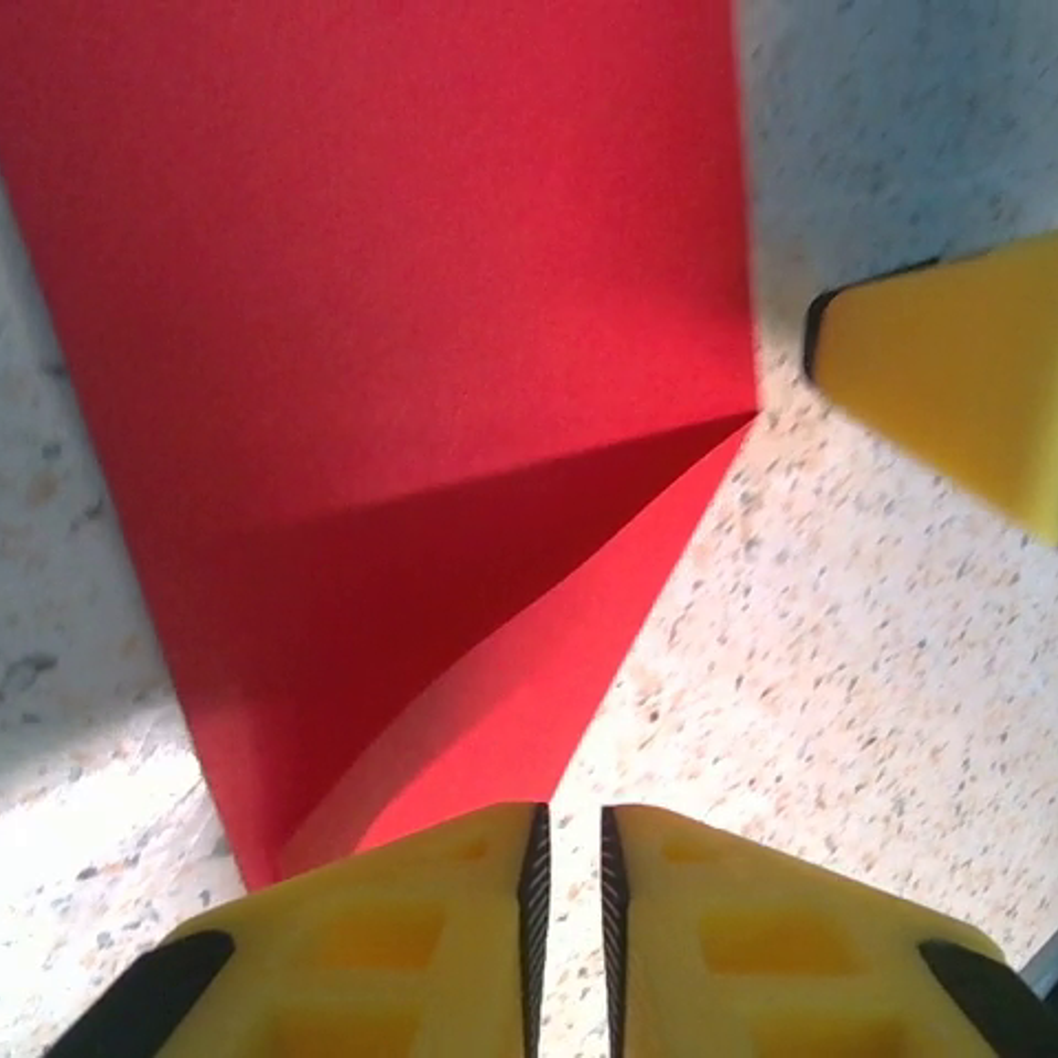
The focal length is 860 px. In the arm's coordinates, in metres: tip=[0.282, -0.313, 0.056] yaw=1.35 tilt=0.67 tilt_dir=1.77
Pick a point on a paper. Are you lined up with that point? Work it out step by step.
Paper: pixel (411, 331)
Going straight down, the gripper lands at: (400, 703)
Gap right in the picture ≈ 0.003 m
Gap up in the picture ≈ 0.054 m
Picture right, in the arm's axes = (cos(yaw), sin(yaw)) = (cos(1.35), sin(1.35)) = (0.219, 0.976)
Picture up, in the arm's axes = (-sin(yaw), cos(yaw)) = (-0.976, 0.219)
Move = gap right × picture right + gap up × picture up = 0.003 × (0.219, 0.976) + 0.054 × (-0.976, 0.219) = (-0.052, 0.015) m
New position = tip + move = (0.282, -0.313) + (-0.052, 0.015) = (0.230, -0.298) m
Distance to move = √((-0.052)² + 0.015²) = 0.054 m
Lined up (within 0.02 m)? 0.054 ≥ 0.02, so no
